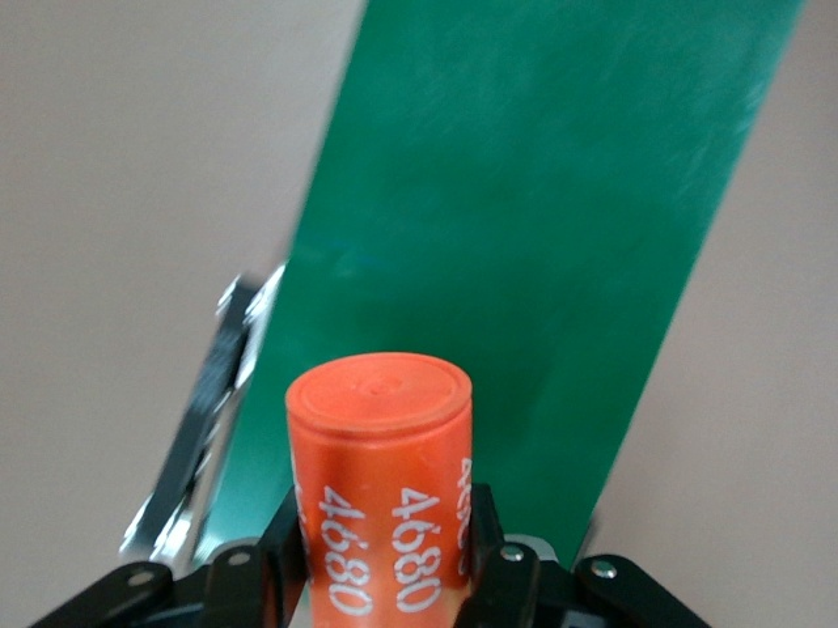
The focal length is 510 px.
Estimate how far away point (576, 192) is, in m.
0.188
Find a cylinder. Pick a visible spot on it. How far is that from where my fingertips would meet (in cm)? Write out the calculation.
Where the fingertips would meet: pixel (391, 511), depth ≈ 16.4 cm
Cylinder: pixel (380, 421), depth ≈ 11.0 cm
Forward = object depth - fingertip depth = 11.0 - 16.4 = -5.4 cm
Right of the fingertips ≈ 0.1 cm
Down from the fingertips ≈ -4.0 cm
Distance = √(forward² + right² + down²) = √((-5.4)² + 0.1² + (-4.0)²) = 6.7 cm
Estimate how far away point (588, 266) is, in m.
0.190
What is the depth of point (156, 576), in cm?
10.7
